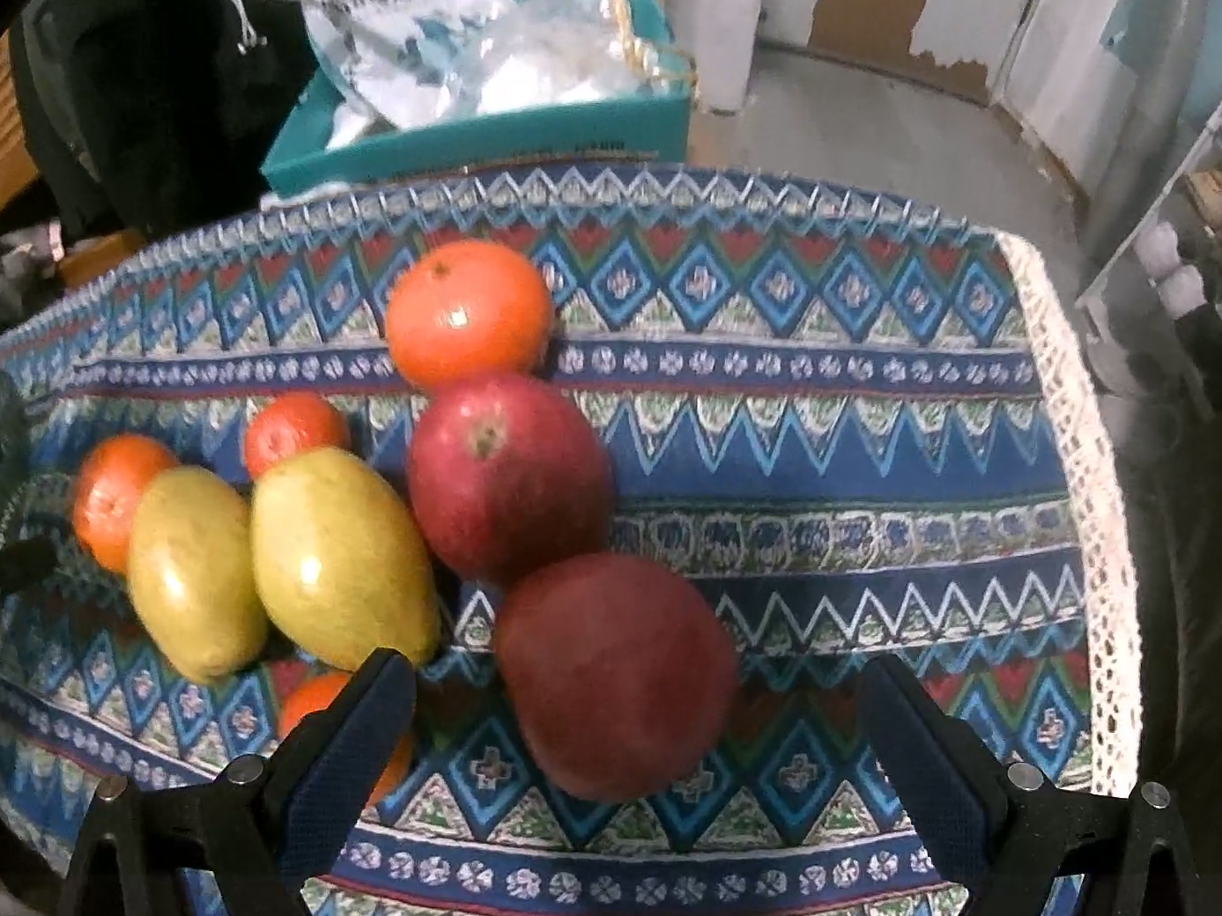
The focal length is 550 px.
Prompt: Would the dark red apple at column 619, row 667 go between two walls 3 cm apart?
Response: no

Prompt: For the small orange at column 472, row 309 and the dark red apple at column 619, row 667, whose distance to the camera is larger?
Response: the small orange

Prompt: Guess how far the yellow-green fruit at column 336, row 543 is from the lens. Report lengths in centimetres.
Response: 14.1 cm

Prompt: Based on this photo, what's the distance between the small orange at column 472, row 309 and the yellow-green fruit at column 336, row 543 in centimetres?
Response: 9.0 cm

